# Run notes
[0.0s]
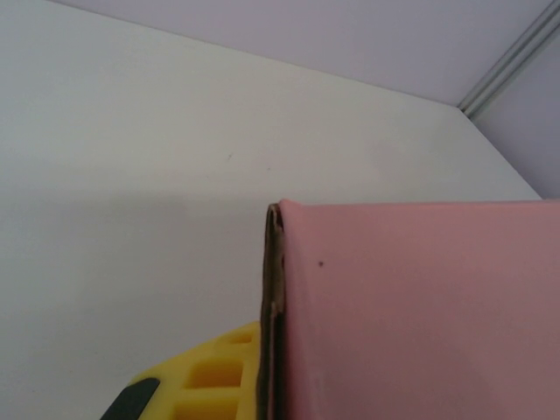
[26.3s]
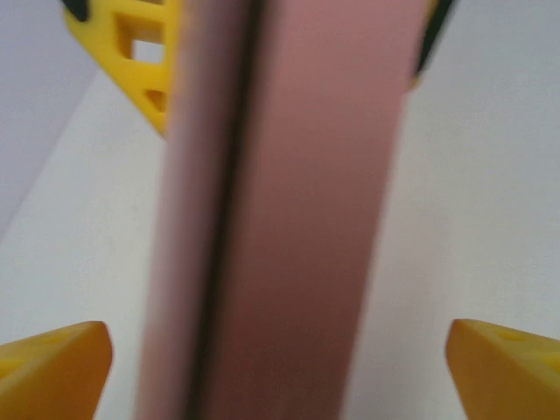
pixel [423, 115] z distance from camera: 227 millimetres.
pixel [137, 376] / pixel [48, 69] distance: 423 millimetres.
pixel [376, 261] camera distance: 206 millimetres.
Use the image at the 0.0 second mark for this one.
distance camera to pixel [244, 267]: 252 millimetres.
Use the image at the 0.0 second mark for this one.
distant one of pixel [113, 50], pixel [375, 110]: Pixel [375, 110].
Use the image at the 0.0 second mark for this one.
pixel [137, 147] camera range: 286 millimetres.
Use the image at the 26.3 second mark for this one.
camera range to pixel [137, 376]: 258 millimetres.
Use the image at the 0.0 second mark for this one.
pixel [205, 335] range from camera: 209 millimetres.
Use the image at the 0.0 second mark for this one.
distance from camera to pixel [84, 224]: 224 millimetres.
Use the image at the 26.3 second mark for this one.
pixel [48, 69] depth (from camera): 457 millimetres.
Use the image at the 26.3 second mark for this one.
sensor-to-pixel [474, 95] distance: 216 millimetres.
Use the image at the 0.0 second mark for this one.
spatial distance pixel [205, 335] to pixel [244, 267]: 58 millimetres.
